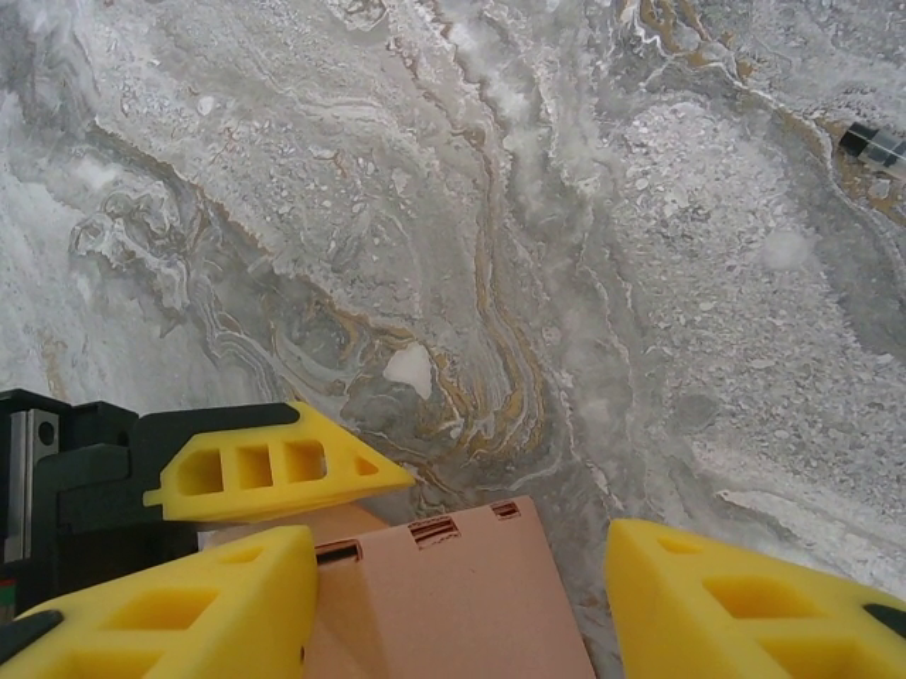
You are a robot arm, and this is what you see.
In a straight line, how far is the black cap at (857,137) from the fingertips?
The separation between the fingertips and the black cap at (857,137) measures 158 mm.
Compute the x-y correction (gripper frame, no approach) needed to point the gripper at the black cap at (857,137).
To line the gripper up with the black cap at (857,137) in its own frame, it should move 113 mm to the right and 58 mm up.
